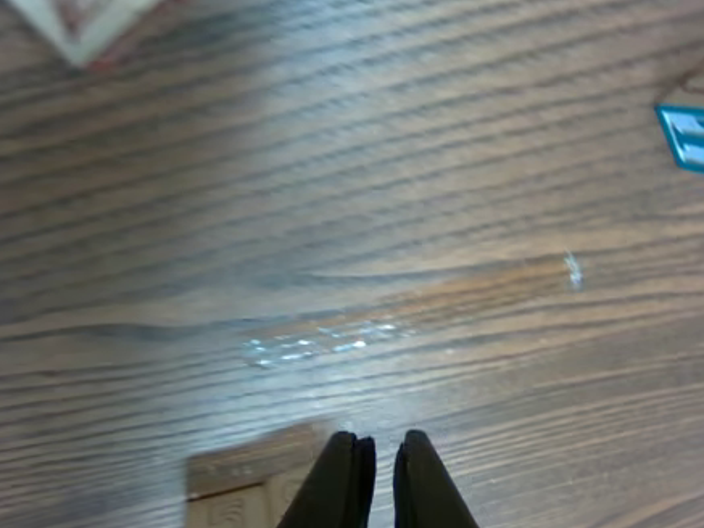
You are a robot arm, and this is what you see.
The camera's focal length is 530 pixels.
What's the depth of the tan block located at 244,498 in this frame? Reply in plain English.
Roughly 19.9 cm.
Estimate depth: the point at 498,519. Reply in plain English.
I'd estimate 24.4 cm.
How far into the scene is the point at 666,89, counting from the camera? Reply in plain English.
The point at 666,89 sits about 18.3 cm away.
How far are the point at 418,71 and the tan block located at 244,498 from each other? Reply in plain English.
Straight line: 16.6 cm.
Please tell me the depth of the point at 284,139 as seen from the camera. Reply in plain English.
It's about 16.1 cm away.
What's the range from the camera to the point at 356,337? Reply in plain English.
Close to 19.1 cm.
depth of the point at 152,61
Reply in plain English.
About 14.5 cm.
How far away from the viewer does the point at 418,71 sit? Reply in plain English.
Maybe 16.2 cm.
